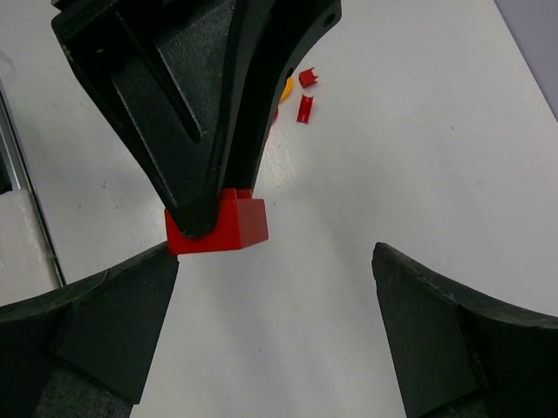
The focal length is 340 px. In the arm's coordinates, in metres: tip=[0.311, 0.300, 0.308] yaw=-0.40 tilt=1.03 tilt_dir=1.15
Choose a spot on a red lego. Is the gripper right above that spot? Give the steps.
Red lego: at (241, 228)
Going straight down, the gripper lands at: (274, 257)
Offset right in the image ≈ -0.013 m
Offset up in the image ≈ 0.007 m
Image right, in the arm's axes = (cos(yaw), sin(yaw)) = (cos(-0.40), sin(-0.40)) = (0.921, -0.389)
Image up, in the arm's axes = (-sin(yaw), cos(yaw)) = (0.389, 0.921)
Move = offset right * image right + offset up * image up = -0.013 * (0.921, -0.389) + 0.007 * (0.389, 0.921) = (-0.009, 0.012) m
Goal = tip + move = (0.311, 0.300) + (-0.009, 0.012) = (0.302, 0.312) m
Distance to move = sqrt((-0.009)^2 + 0.012^2) = 0.015 m
Lined up (within 0.02 m)? 0.015 < 0.02, so yes
